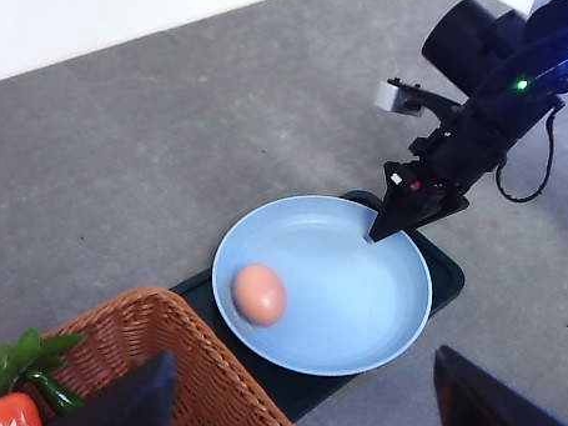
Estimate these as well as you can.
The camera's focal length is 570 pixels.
**Question:** how far away is the orange-red carrot at (8, 424) from the camera in this shot
No need to be exact. Use a full sentence.
**Answer:** Relative to the camera, the orange-red carrot at (8, 424) sits at a depth of 370 mm.

**Question:** depth of the pinkish-brown egg at (261, 292)
No need to be exact. Use a full sentence.
**Answer:** The distance from the camera to the pinkish-brown egg at (261, 292) is 500 mm.

**Question:** which is deeper the brown wicker basket at (211, 391) or the black tray at (443, 269)
Use a full sentence.
**Answer:** Comparing the brown wicker basket at (211, 391) with the black tray at (443, 269), the object at greater depth is the black tray.

**Question:** distance camera the light blue plate at (347, 290)
No need to be exact. Use a full sentence.
**Answer:** Measured from the camera, the light blue plate at (347, 290) is 549 mm away.

**Question:** does the point at (531, 229) sit closer to the lens than the point at (538, 19) does
**Answer:** no

**Question:** camera to the point at (489, 335) distance pls
No need to be exact. Use a full sentence.
**Answer:** The camera sees the point at (489, 335) at a depth of 530 mm.

